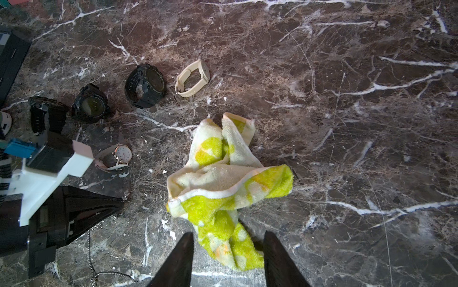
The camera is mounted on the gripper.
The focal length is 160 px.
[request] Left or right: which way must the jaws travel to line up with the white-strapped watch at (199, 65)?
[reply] left
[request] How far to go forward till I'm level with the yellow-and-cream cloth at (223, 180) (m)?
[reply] 0.094 metres
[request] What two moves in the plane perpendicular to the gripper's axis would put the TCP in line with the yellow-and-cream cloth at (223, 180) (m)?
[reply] left by 0.005 metres and down by 0.033 metres
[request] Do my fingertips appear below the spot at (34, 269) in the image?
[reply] no
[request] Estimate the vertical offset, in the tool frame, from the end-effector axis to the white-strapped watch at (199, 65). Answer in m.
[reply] up by 0.083 metres
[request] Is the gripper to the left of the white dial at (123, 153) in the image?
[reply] no
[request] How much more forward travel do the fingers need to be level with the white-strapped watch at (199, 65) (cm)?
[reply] 23.9 centimetres
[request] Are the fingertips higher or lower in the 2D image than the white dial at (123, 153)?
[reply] lower
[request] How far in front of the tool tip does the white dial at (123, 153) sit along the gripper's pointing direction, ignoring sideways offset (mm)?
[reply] 191 millimetres
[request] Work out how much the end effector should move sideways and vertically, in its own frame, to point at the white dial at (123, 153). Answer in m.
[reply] left by 0.190 metres and down by 0.051 metres
